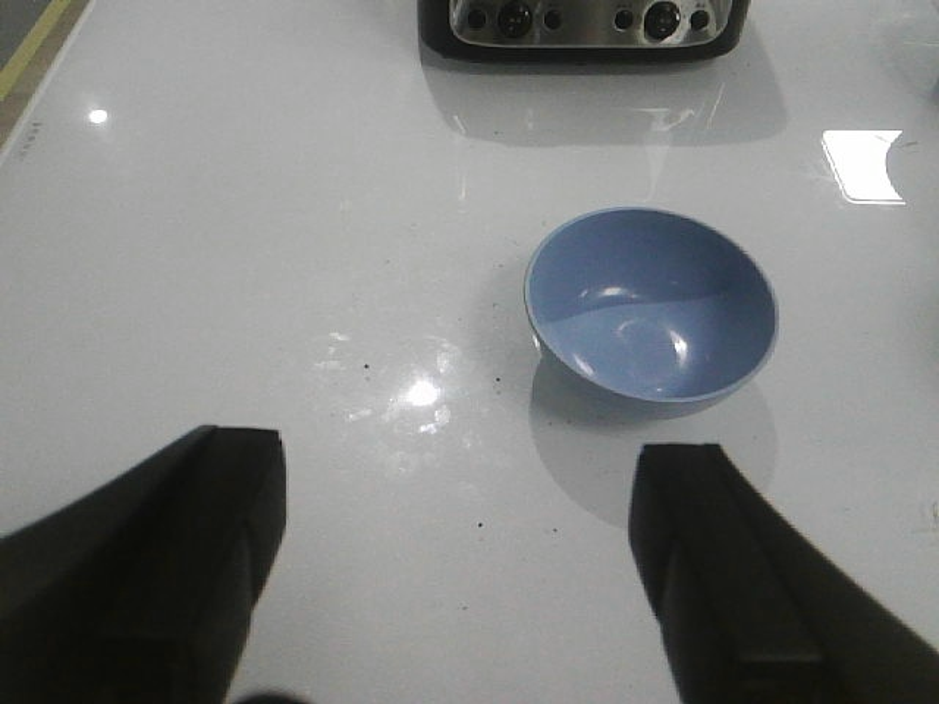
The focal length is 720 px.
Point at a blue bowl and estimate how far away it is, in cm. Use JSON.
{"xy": [647, 304], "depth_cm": 45.0}
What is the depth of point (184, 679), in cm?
7.3
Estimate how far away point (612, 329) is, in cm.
44.2
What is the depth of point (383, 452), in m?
0.391
